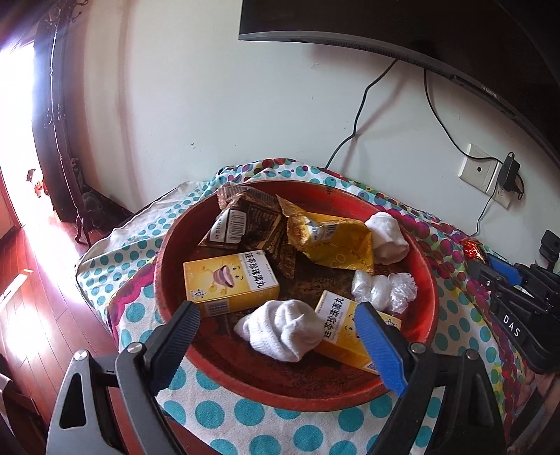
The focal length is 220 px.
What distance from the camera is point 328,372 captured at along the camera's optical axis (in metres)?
0.164

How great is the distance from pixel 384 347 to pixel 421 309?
17.8cm

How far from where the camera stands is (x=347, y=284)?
0.247 meters

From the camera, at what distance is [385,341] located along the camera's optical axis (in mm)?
75

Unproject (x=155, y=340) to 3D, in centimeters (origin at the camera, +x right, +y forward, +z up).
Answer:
(-5.0, 7.3, -4.1)

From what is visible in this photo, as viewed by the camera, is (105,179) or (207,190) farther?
(105,179)

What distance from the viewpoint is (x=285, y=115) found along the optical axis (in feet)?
1.479

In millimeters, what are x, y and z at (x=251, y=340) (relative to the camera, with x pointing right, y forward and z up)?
(-19, 153, -76)

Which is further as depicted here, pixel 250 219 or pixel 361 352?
pixel 250 219

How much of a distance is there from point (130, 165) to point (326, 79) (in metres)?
1.006

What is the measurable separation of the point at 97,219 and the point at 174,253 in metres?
1.309

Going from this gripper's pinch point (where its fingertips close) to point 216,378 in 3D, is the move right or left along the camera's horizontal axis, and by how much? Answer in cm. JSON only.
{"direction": "left", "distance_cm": 4.1}

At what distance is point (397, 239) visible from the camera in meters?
0.253

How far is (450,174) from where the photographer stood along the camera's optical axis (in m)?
0.338

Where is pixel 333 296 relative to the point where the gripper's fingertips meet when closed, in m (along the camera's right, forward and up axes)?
(0.054, 0.063, -0.017)

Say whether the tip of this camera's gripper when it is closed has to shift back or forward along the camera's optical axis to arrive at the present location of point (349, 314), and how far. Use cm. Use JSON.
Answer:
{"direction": "forward", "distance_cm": 4.9}

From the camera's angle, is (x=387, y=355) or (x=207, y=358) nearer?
(x=387, y=355)

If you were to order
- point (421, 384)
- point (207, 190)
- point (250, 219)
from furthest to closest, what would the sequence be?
point (207, 190) > point (250, 219) > point (421, 384)

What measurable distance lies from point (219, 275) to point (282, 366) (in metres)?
0.102

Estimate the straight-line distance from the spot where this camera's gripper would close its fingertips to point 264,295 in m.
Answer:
0.073

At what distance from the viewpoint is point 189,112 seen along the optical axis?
1.818 feet

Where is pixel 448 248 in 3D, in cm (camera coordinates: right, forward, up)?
(31.6, 30.2, -1.3)

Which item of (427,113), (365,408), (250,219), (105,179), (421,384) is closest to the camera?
(421,384)

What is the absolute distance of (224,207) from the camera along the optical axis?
0.268m

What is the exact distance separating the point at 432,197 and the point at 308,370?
0.454 metres

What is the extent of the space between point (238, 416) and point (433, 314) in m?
0.208

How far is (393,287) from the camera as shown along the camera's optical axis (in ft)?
0.646
